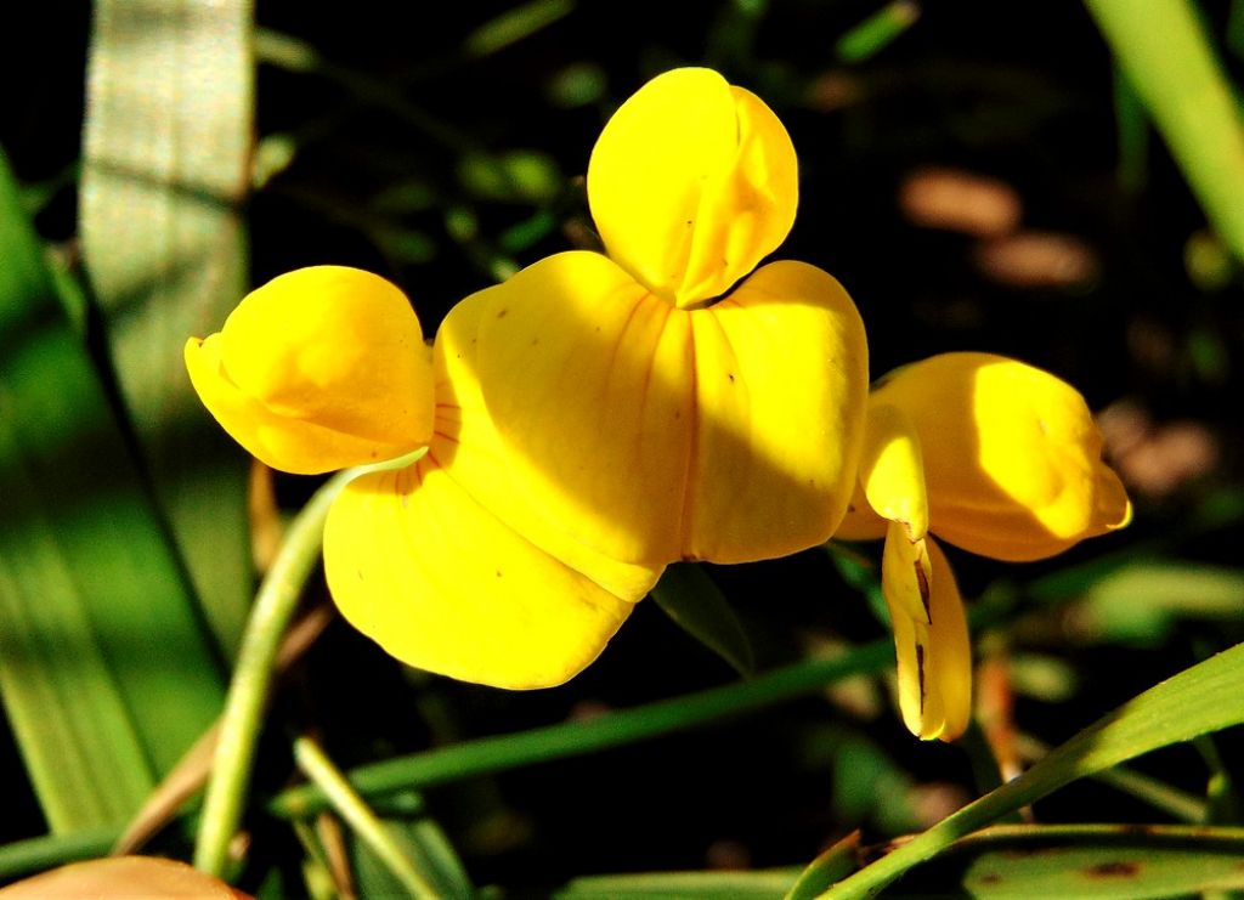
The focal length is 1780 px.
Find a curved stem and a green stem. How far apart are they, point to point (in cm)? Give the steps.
Curved stem: pixel (258, 675), depth ~ 5.8 cm
Green stem: pixel (592, 729), depth ~ 6.0 cm
Gap across the image ~ 1.1 cm
Depth gap = 6.0 - 5.8 = 0.2 cm
Total distance = sqrt(gap across the image**2 + depth gap**2) = sqrt(1.1**2 + 0.2**2) = 1.1 cm
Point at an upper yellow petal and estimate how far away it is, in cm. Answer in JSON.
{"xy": [662, 409], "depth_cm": 4.7}
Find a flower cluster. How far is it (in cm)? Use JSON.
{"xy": [649, 419], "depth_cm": 4.7}
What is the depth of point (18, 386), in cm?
5.8
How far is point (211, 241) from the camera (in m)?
0.062
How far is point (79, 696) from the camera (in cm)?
6.0
